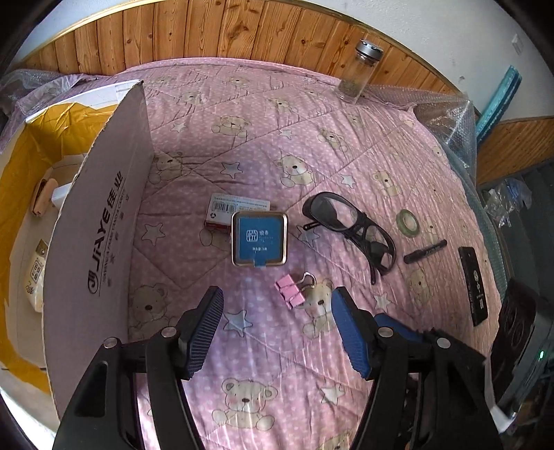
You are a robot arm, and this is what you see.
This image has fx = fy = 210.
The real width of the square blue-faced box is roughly 2 inches.
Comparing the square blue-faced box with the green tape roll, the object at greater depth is the green tape roll.
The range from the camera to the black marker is 11 inches.
